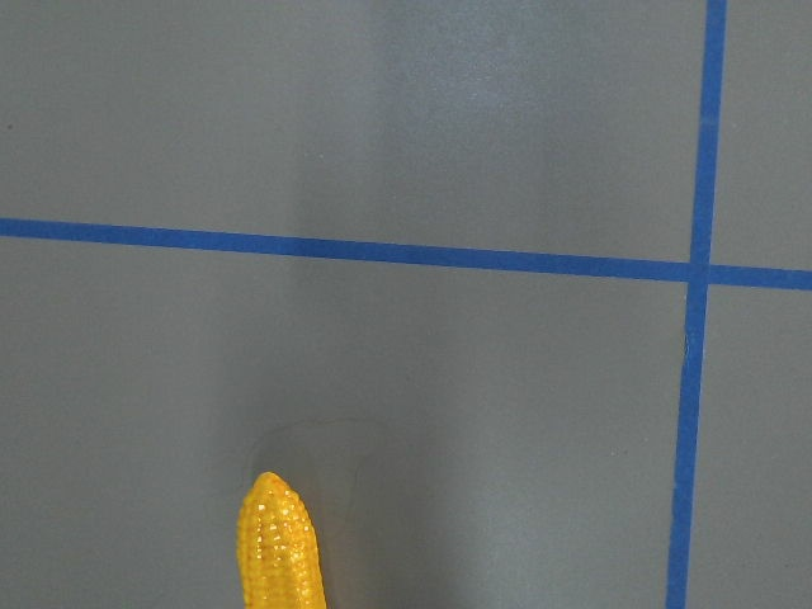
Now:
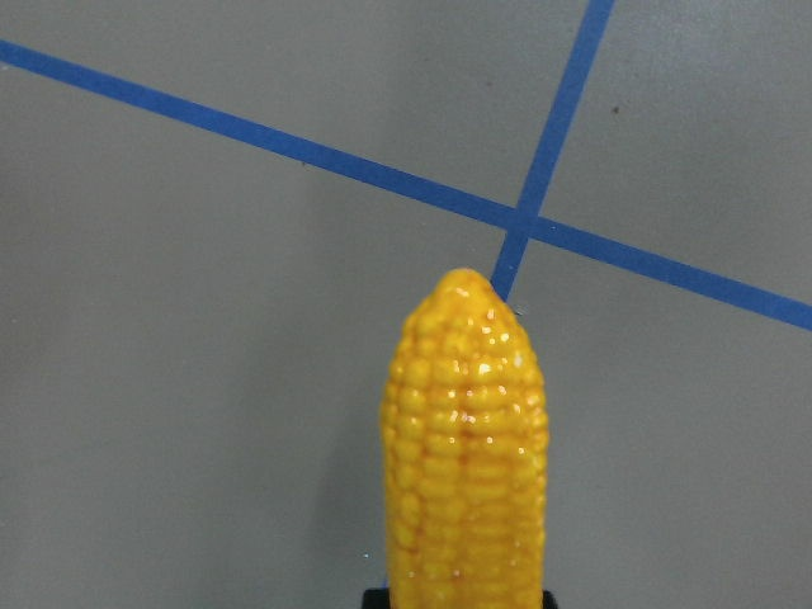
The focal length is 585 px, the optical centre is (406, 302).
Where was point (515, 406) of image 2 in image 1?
moved
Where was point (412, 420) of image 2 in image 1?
moved
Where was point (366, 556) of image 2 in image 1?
out of view
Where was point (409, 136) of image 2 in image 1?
out of view
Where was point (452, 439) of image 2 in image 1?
moved
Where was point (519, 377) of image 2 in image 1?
moved
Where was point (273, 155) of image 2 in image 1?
out of view
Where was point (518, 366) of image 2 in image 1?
moved
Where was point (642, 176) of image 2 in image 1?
[48, 165]
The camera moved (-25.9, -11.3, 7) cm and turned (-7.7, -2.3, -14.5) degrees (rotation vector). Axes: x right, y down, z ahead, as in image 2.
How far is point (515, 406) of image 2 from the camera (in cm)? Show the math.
Match in image 1: it moved, so can't triangulate
Depth by eye ≈ 12.2 cm
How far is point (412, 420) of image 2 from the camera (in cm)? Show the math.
Match in image 1: it moved, so can't triangulate
Depth by eye ≈ 12.3 cm
